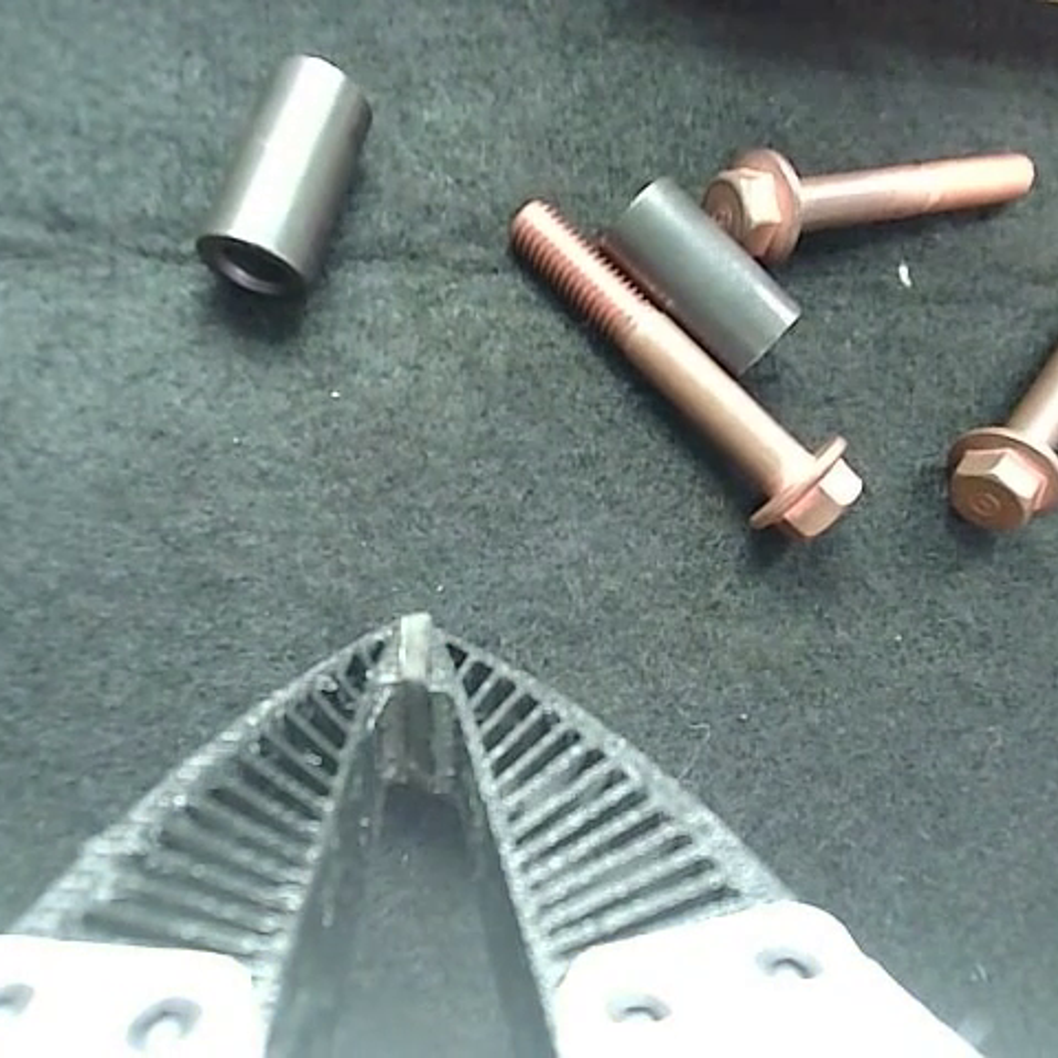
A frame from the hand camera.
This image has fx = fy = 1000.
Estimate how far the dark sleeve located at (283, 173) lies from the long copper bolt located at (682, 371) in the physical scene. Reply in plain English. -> Going straight from the long copper bolt to the dark sleeve covers 7 cm.
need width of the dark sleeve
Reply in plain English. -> The dark sleeve has a width of 2 cm.
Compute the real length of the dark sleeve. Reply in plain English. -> Measured along its longest side, the dark sleeve is about 4 cm.
